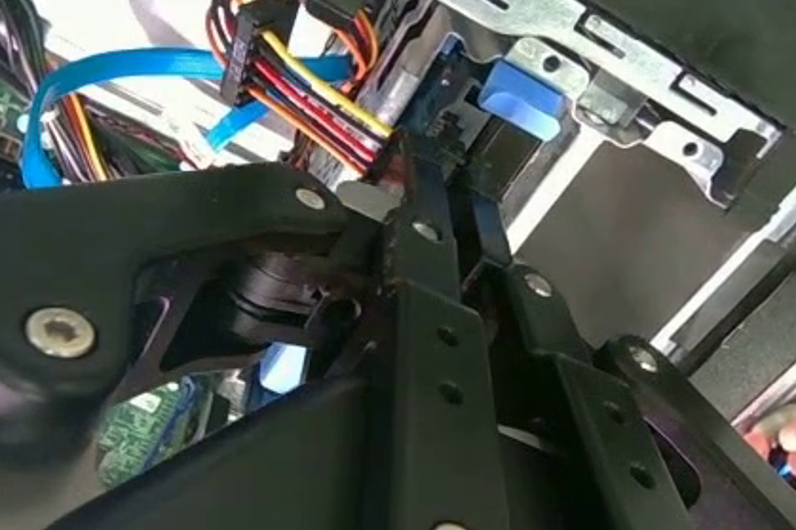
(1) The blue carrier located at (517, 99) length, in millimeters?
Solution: Estimated 17 millimeters.
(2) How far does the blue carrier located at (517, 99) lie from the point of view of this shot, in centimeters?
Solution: Close to 14.9 centimeters.
